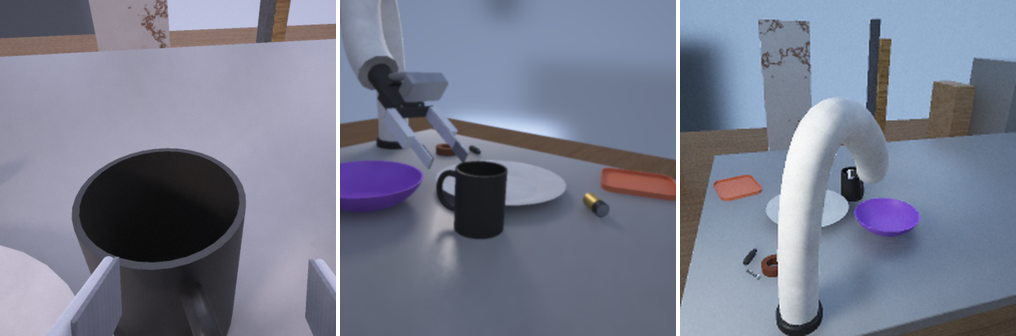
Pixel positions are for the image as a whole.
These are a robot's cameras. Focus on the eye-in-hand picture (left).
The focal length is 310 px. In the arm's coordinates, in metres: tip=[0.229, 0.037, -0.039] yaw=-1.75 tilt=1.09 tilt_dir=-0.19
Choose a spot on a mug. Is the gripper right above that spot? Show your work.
Mug: at (163, 227)
Spot straight below the gripper: (211, 313)
Offset right in the image ≈ -0.031 m
Offset up in the image ≈ 0.081 m
Image right, in the arm's axes = (cos(yaw), sin(yaw)) = (cos(-1.75), sin(-1.75)) = (-0.178, -0.984)
Image up, in the arm's axes = (-sin(yaw), cos(yaw)) = (0.984, -0.178)
Move = offset right × image right + offset up × image up = -0.031 × (-0.178, -0.984) + 0.081 × (0.984, -0.178) = (0.085, 0.016) m
New position = tip + move = (0.229, 0.037) + (0.085, 0.016) = (0.314, 0.053) m
Length of the move = √(0.085² + 0.016²) = 0.086 m
Lined up (within 0.02 m)? 0.086 ≥ 0.02, so no
